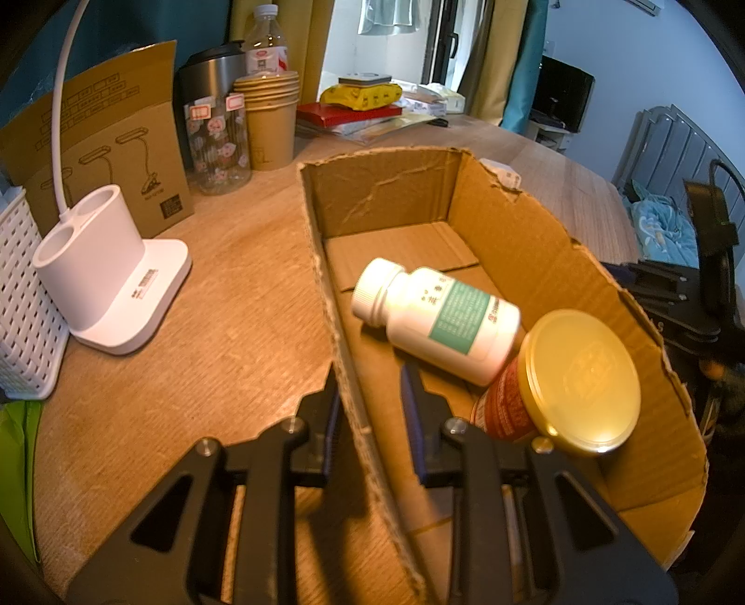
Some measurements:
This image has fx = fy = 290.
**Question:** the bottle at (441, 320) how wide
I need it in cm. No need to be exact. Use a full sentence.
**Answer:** The bottle at (441, 320) is approximately 4 centimeters in width.

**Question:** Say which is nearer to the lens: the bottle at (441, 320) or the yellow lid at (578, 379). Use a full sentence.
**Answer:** Of the bottle at (441, 320) and the yellow lid at (578, 379), the one in front from the camera's view is the yellow lid.

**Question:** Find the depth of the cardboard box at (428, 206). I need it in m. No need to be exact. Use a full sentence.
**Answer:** Seen from the camera, the cardboard box at (428, 206) lies at a depth of 0.21 meters.

